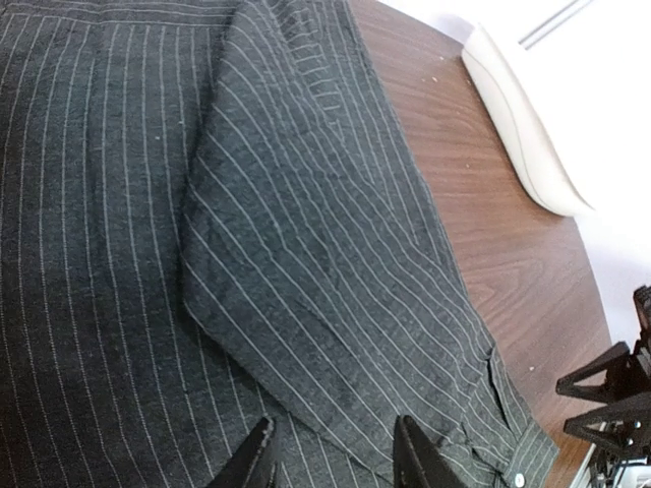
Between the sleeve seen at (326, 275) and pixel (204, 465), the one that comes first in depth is pixel (204, 465).
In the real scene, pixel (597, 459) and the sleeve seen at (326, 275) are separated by 48.3 cm, point to point.
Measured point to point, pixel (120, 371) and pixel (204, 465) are 5.5 cm apart.
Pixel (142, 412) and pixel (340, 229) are 14.4 cm apart.
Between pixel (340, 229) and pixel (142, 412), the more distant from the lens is pixel (340, 229).
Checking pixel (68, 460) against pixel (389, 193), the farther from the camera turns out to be pixel (389, 193).
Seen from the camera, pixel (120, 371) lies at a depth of 11.9 cm.
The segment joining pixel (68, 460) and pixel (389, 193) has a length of 24.9 cm.
